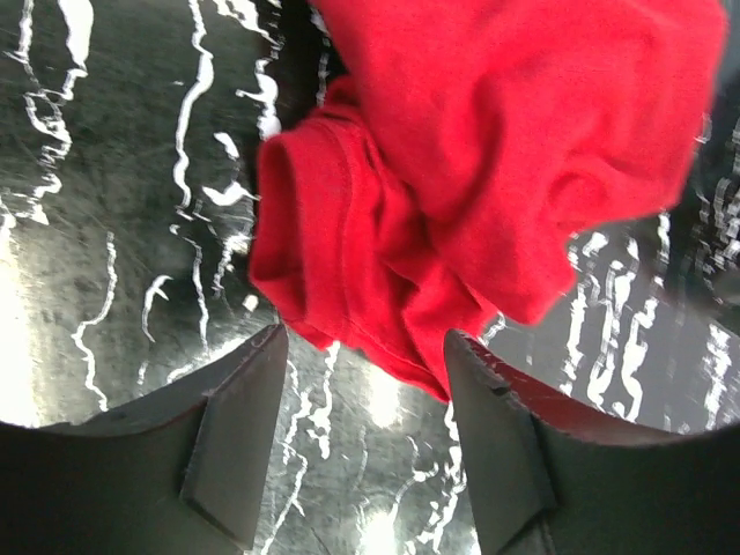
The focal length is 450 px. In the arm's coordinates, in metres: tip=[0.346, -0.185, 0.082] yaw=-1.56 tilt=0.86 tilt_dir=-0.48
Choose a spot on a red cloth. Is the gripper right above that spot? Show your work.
Red cloth: pixel (491, 127)
Going straight down, the gripper lands at: (318, 316)
Error right in the picture ~ 0.047 m
Error up in the picture ~ 0.072 m
Picture right, in the arm's axes = (cos(yaw), sin(yaw)) = (cos(-1.56), sin(-1.56)) = (0.011, -1.000)
Picture up, in the arm's axes = (-sin(yaw), cos(yaw)) = (1.000, 0.011)
Move = error right * picture right + error up * picture up = 0.047 * (0.011, -1.000) + 0.072 * (1.000, 0.011) = (0.073, -0.046) m
Goal = tip + move = (0.346, -0.185) + (0.073, -0.046) = (0.419, -0.231) m
Distance to move = sqrt(0.073**2 + (-0.046)**2) = 0.086 m
Lined up (within 0.02 m)? 0.086 >= 0.02, so no
